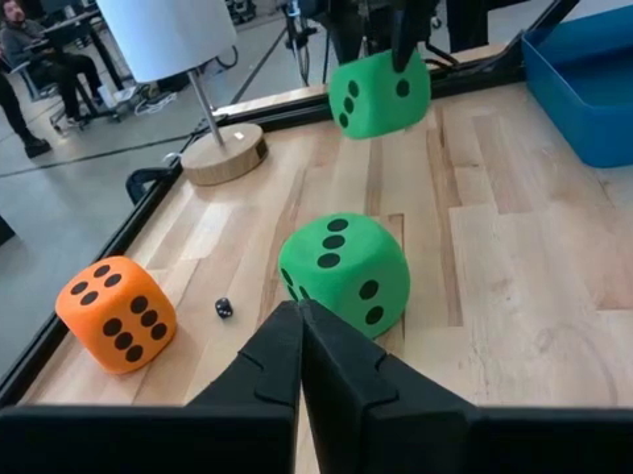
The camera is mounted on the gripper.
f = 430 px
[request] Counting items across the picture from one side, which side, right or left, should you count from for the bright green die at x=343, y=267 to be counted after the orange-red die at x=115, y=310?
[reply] left
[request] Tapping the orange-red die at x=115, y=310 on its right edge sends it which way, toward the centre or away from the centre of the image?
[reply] away from the centre
